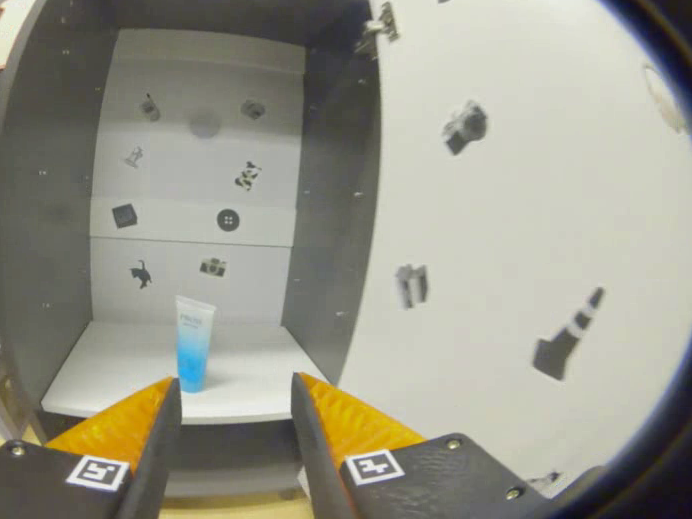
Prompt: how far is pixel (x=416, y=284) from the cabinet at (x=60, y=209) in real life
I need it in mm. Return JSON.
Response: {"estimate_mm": 394}

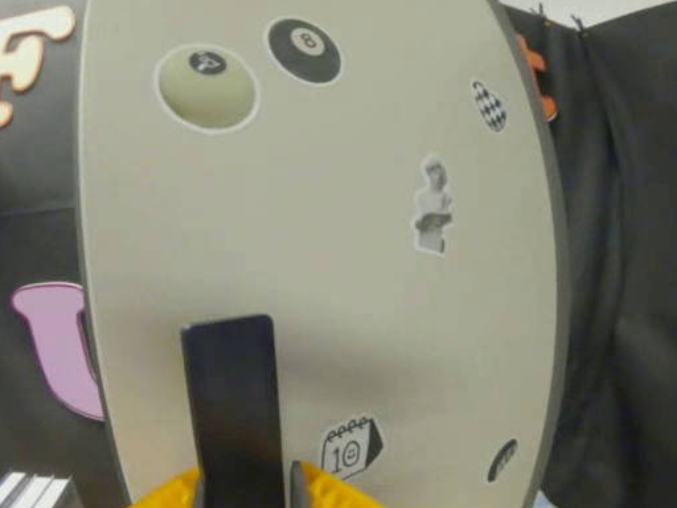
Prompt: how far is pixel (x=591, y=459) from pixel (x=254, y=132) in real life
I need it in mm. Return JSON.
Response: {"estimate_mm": 1393}

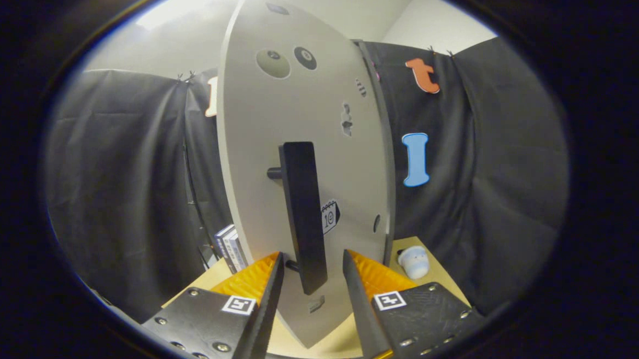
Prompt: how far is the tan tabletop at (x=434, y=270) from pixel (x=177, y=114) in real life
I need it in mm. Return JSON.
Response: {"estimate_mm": 1604}

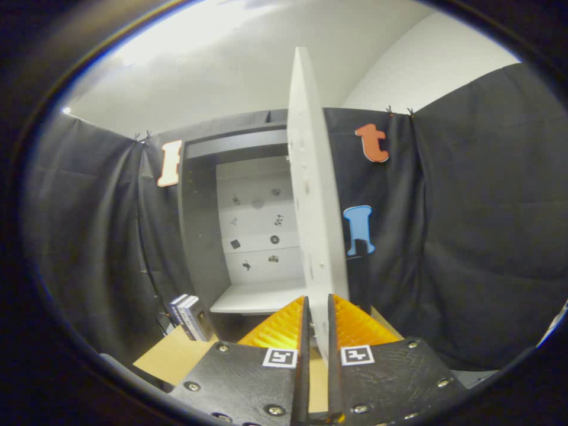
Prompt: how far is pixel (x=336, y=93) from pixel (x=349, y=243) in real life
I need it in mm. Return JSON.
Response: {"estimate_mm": 2355}

